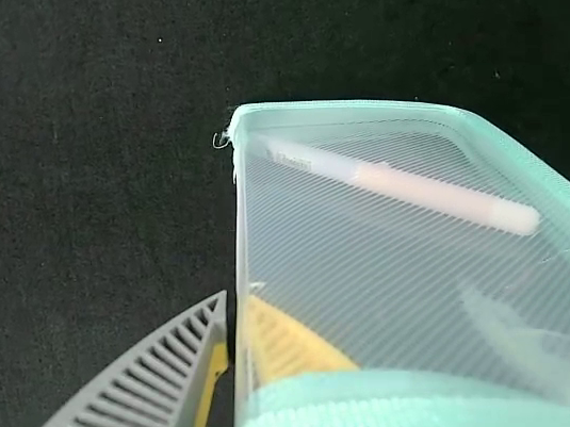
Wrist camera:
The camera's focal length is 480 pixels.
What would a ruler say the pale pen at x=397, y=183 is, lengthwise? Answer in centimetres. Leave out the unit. 10.8
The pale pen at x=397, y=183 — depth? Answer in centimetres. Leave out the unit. 19.2
